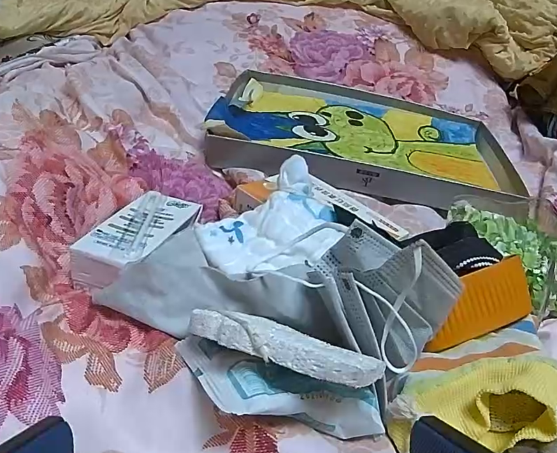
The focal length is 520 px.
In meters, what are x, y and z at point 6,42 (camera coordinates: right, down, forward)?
(-0.400, -0.291, 0.683)

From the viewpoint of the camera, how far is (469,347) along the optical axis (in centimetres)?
30.7

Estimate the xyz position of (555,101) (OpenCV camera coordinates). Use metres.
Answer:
(0.426, -0.205, 0.715)

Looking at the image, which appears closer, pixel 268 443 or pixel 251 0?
pixel 268 443

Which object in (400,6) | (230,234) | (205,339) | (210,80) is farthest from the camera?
(400,6)

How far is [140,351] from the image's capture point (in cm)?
27.5

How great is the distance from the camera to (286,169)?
1.253ft

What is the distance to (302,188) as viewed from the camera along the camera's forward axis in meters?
0.38

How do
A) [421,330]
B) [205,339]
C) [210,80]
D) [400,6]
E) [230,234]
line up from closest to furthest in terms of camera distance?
1. [205,339]
2. [421,330]
3. [230,234]
4. [210,80]
5. [400,6]

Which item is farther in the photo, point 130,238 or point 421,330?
point 130,238

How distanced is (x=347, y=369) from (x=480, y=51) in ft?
2.57

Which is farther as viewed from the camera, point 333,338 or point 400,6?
point 400,6

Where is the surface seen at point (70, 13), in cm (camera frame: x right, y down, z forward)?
(-31.8, -34.7, 73.7)

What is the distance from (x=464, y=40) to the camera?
0.79m

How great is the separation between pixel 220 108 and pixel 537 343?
0.42 m

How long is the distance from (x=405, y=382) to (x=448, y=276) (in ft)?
0.21

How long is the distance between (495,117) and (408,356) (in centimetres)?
61.5

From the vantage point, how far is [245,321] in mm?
229

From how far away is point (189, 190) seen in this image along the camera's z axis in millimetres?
479

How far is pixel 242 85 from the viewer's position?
705 millimetres

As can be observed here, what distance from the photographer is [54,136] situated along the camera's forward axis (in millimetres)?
429

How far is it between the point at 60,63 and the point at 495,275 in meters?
0.56

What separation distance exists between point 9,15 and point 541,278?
76.6 cm
